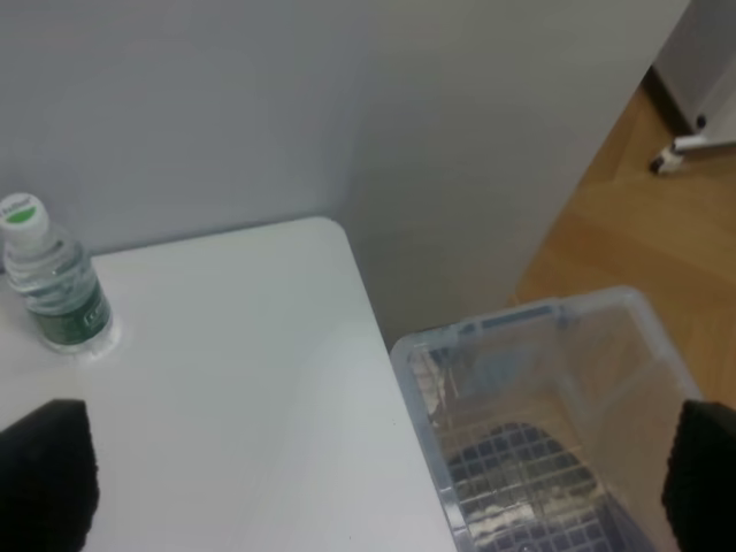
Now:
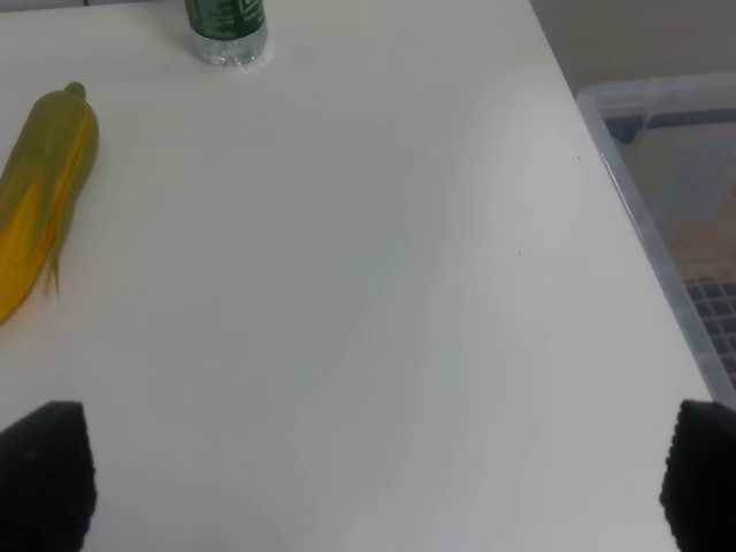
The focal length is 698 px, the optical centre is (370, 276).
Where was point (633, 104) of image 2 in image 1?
[441, 345]
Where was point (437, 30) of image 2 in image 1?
[272, 284]
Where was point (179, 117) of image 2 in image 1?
hidden
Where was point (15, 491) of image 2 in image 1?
on the gripper
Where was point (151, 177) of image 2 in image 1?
hidden
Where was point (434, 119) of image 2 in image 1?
[275, 394]
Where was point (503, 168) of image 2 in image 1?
[336, 445]
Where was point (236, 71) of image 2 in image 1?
[86, 358]
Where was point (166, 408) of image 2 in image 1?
out of view
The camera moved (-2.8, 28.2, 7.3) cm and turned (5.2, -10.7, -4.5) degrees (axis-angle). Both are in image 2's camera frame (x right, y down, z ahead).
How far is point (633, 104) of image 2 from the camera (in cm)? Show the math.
Same point in image 1: (441, 345)
Lens distortion: small
Corrected for the turn = (441, 345) rotated by (-5.2, 10.7, 4.5) degrees = (570, 425)
Parallax in y = 425 - 104 = 321 px
Pixels from centre = 425 - 276 = 149 px
Depth = (focal length * move down - pixels from centre * move ahead) / parallax = (698 * 28.2 - 149 * 7.3) / 321 = (19683.6 - 1087.7) / 321 = 18595.9 / 321 = 57.9 cm
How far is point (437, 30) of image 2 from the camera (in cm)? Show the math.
Same point in image 1: (272, 284)
Lens distortion: small
Corrected for the turn = (272, 284) rotated by (-5.2, 10.7, 4.5) degrees = (400, 345)
Parallax in y = 345 - 30 = 315 px
Pixels from centre = 345 - 276 = 69 px
Depth = (focal length * move down - pixels from centre * move ahead) / parallax = (698 * 28.2 - 69 * 7.3) / 315 = (19683.6 - 503.7) / 315 = 19179.9 / 315 = 60.9 cm
